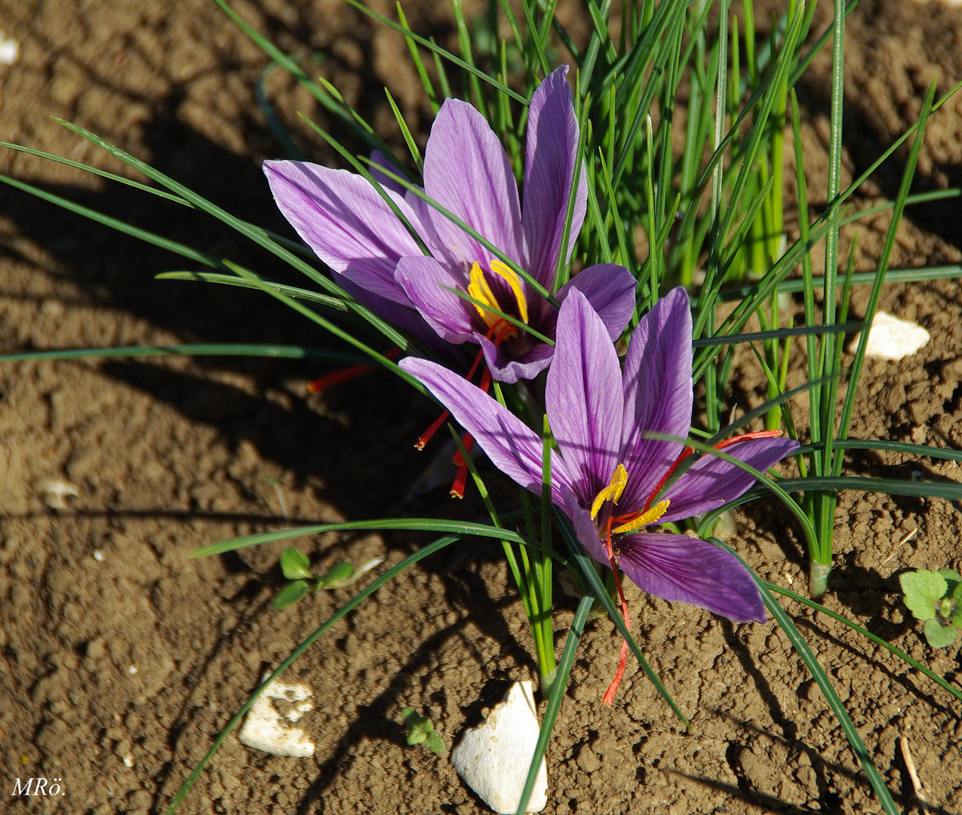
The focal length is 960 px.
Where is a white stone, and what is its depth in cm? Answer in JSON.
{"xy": [892, 338], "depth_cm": 17.8}
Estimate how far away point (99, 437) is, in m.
0.194
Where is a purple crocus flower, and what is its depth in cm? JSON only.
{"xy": [622, 453], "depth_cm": 13.9}
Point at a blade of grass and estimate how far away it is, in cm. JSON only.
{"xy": [259, 241], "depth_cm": 14.3}
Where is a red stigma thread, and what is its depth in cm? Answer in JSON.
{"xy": [625, 614], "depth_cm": 14.7}
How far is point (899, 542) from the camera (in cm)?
15.8
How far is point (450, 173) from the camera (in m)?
0.143
